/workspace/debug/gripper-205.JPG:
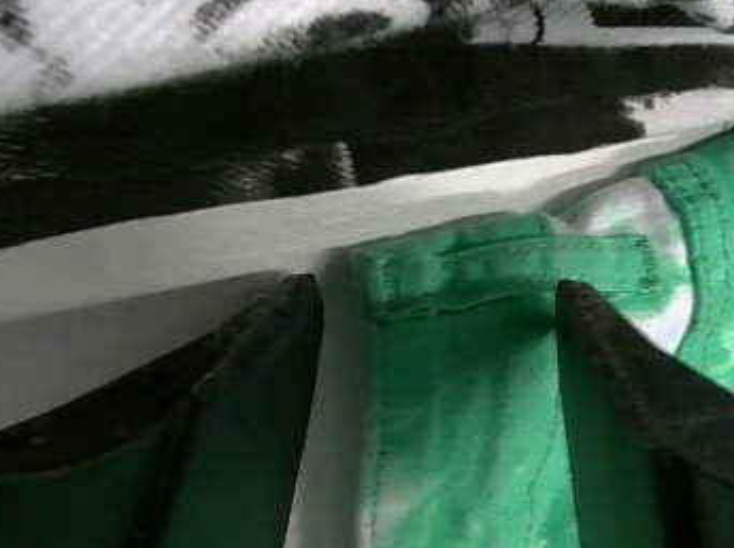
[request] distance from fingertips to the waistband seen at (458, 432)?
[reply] It's 2.6 cm.
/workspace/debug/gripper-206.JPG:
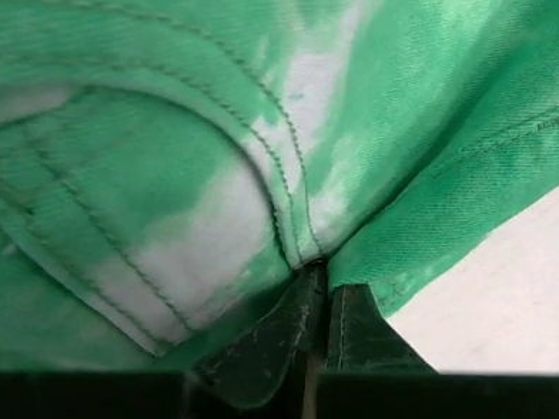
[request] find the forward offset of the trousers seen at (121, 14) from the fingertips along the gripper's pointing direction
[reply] Approx. 1.0 cm.
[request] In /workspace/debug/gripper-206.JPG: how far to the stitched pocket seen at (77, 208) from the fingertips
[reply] That's about 6.5 cm.
